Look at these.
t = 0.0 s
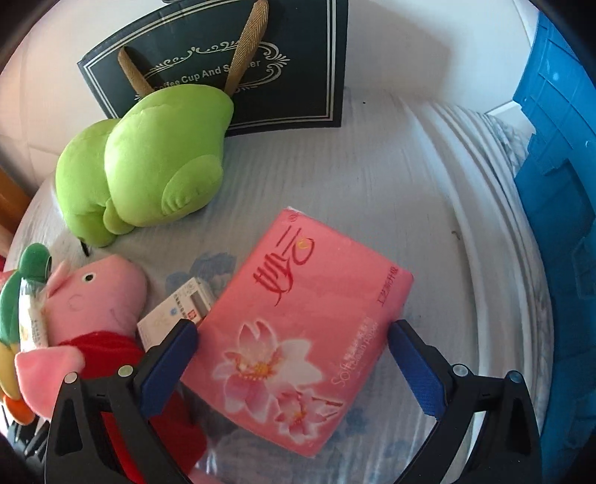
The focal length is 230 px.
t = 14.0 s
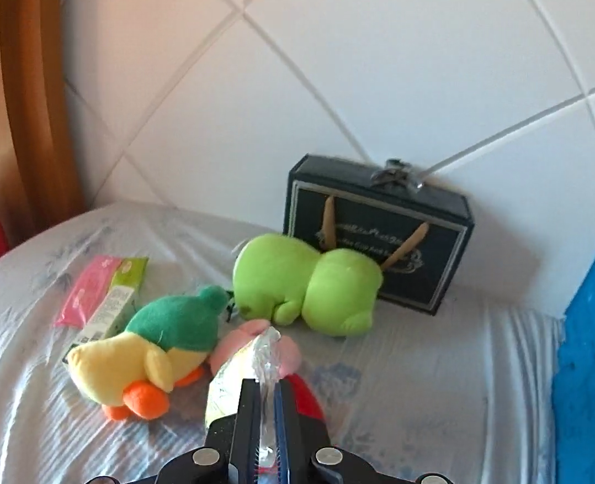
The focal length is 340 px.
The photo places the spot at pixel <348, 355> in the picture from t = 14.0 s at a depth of 0.438 m.
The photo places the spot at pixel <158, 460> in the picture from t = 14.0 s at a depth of 0.276 m.
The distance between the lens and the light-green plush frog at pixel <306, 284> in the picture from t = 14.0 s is 0.449 m.
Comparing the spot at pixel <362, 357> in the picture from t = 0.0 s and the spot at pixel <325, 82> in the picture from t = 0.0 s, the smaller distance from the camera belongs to the spot at pixel <362, 357> in the picture from t = 0.0 s.
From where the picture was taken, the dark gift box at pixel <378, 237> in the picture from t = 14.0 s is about 0.496 m away.
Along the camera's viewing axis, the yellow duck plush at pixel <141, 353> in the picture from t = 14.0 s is 0.292 m out.
